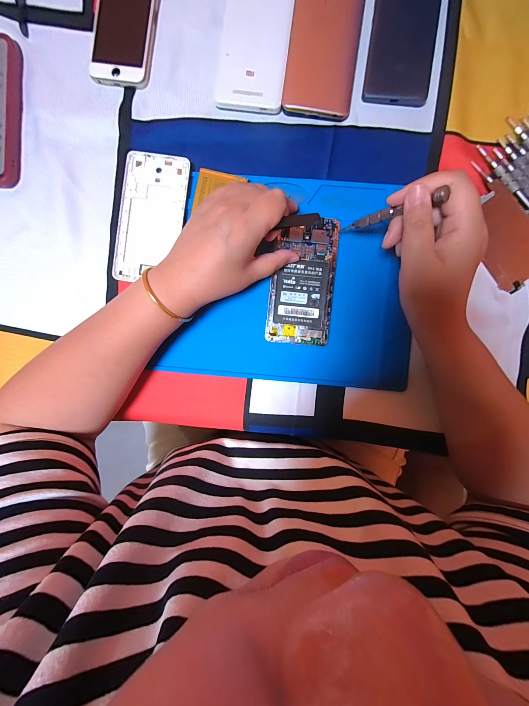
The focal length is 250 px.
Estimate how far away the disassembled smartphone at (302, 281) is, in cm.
28.2
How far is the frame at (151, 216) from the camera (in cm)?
28.5
